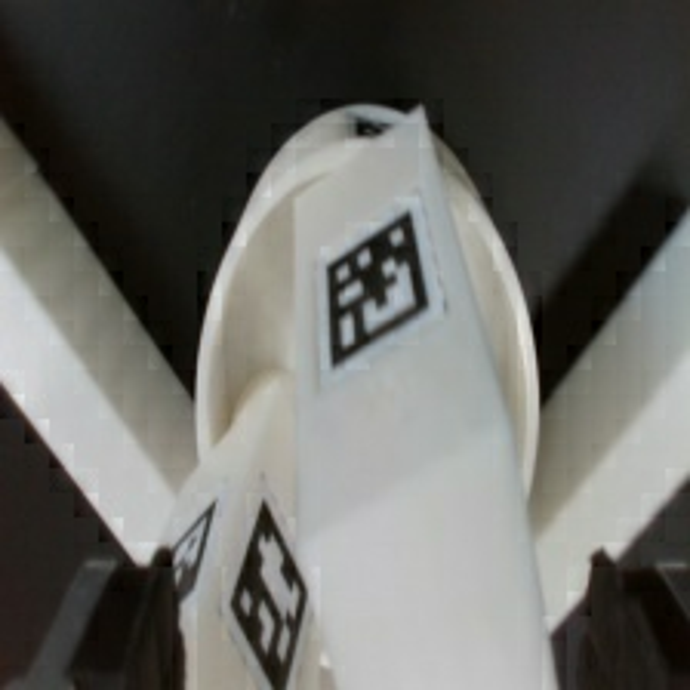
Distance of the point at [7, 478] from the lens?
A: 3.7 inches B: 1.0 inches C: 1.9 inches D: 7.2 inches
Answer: D
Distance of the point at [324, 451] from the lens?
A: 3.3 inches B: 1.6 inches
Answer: A
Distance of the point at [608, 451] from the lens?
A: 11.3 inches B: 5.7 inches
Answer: B
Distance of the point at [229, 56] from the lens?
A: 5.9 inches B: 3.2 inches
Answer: A
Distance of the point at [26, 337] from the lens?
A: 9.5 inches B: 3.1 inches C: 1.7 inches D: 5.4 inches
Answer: D
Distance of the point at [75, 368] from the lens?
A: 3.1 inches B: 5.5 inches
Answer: B
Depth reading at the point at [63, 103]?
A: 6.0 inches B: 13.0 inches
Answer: A
